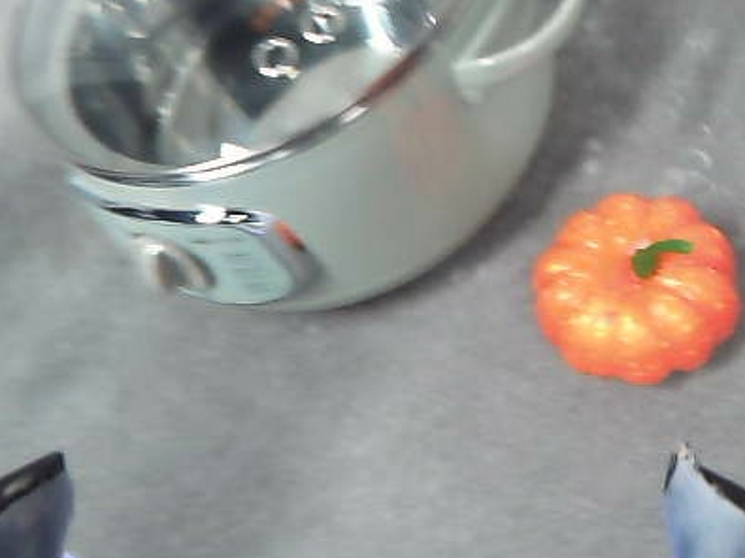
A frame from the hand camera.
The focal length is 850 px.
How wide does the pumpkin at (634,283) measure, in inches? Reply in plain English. The span of the pumpkin at (634,283) from edge to edge is 3.2 inches.
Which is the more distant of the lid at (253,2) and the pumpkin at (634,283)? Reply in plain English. When the lid at (253,2) and the pumpkin at (634,283) are compared by camera distance, the farther is the lid.
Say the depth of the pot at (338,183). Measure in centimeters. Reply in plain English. In camera coordinates, the pot at (338,183) has a depth of 33.9 centimeters.
